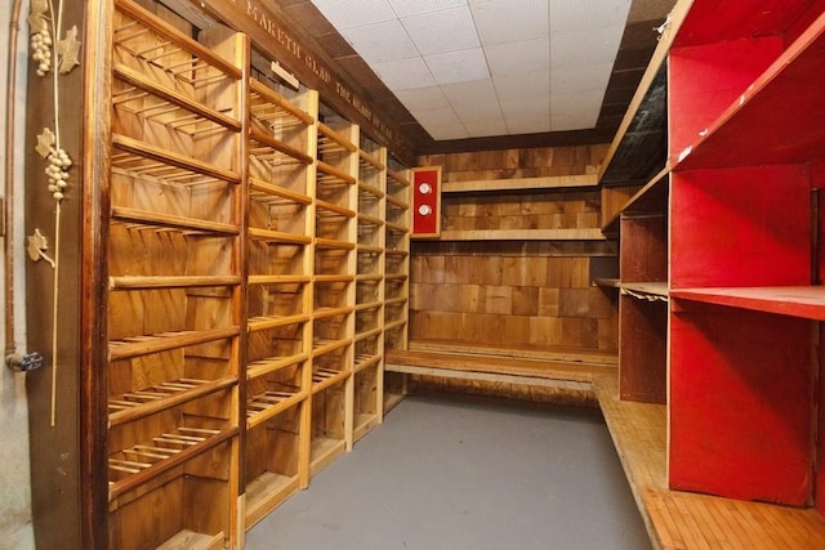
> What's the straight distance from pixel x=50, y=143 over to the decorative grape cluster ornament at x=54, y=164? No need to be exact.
Straight line: 7 cm.
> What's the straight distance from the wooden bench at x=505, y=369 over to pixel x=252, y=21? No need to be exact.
Straight line: 237 cm.
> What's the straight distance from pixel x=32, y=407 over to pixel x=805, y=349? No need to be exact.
Straight line: 241 cm.
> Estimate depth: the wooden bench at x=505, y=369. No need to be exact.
Maybe 316 cm.
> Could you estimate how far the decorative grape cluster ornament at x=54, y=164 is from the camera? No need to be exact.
Depth: 149 cm.
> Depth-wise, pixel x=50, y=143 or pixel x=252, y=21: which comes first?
It looks like pixel x=50, y=143 is nearer.
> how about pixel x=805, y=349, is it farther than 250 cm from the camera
No
